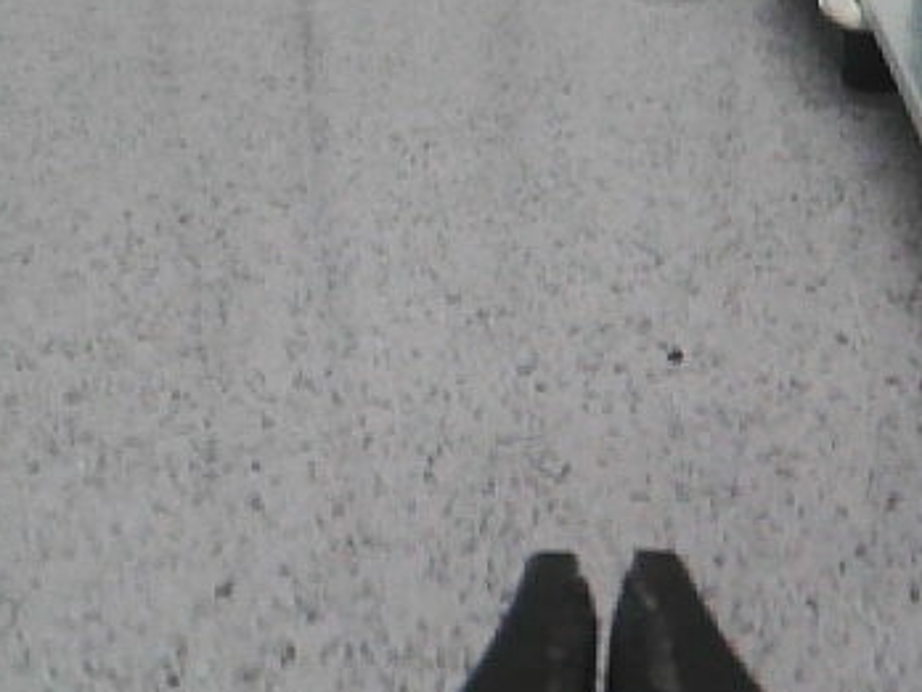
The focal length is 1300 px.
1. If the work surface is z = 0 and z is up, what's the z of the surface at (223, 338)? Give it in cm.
Its height is 0.0 centimeters.
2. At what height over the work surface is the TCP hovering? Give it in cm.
The drop is 6.3 centimeters.
